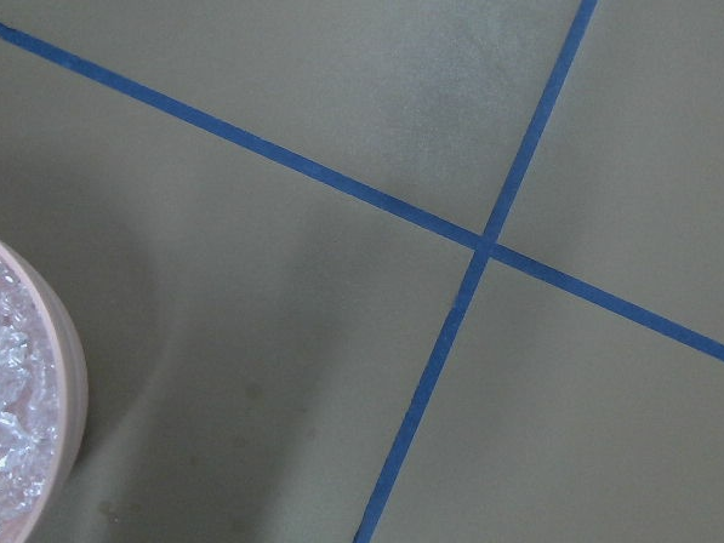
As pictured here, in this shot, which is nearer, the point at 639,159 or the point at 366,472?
the point at 366,472

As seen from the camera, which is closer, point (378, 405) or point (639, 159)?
point (378, 405)

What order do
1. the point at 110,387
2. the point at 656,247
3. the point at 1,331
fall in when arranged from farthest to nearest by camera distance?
the point at 656,247 > the point at 110,387 > the point at 1,331

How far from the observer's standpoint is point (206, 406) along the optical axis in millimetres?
338

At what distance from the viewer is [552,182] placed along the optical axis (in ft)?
1.199

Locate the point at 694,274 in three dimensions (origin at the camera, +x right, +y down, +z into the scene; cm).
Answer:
(21.7, 0.2, 36.5)

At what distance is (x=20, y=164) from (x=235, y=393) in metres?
0.195

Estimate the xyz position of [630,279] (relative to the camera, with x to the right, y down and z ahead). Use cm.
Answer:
(17.3, 0.5, 36.2)

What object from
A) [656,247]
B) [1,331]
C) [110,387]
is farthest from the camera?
[656,247]

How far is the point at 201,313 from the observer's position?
343 mm

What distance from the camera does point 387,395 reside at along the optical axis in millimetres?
345

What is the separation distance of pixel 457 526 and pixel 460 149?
235 mm

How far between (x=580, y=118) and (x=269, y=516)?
32.0cm

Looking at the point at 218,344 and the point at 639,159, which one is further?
the point at 639,159

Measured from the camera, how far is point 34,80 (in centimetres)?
35.2

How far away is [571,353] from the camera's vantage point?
1.164ft

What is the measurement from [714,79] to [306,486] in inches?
14.97

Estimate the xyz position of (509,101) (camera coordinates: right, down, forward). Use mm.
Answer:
(98, -112, 369)

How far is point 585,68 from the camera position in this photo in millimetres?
375

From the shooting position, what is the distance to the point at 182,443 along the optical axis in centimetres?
33.5

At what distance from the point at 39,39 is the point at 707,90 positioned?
0.441 metres

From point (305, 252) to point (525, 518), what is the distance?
212 mm

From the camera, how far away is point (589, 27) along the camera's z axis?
0.378m
